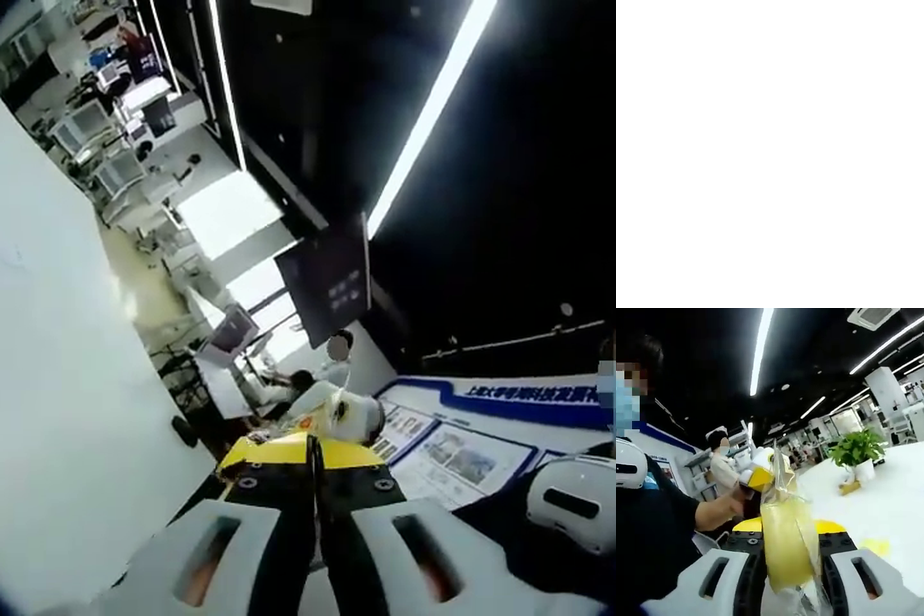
Input: Please determine how far apart the plant at <858, 450> and the bagged yellow block at <787, 547> are.
Output: The segment joining the plant at <858, 450> and the bagged yellow block at <787, 547> has a length of 0.74 metres.
Input: From the camera, how far is the surface at <715, 385>?
Output: The scene depth at the surface at <715, 385> is 2.18 metres.
Input: I want to know how far the surface at <841, 430> is from the surface at <863, 408>.
Output: The actual distance between the surface at <841, 430> and the surface at <863, 408> is close to 1.38 metres.
Input: Can you tell how far the surface at <860, 360> is from the camera?
Output: Relative to the camera, the surface at <860, 360> sits at a depth of 2.32 metres.
Input: Please compute the straight-line distance between the surface at <836, 541> and the surface at <724, 496>.
Output: The distance of the surface at <836, 541> from the surface at <724, 496> is about 0.27 metres.
Input: How far does the plant at <858, 450> lie from the point of view of this shot?
Output: The camera sees the plant at <858, 450> at a depth of 0.63 metres.
Input: Okay, the bagged yellow block at <787, 547> versus the surface at <863, 408>: which one's closer to the camera?
Output: Comparing the bagged yellow block at <787, 547> with the surface at <863, 408>, the nearer to the camera is the bagged yellow block at <787, 547>.
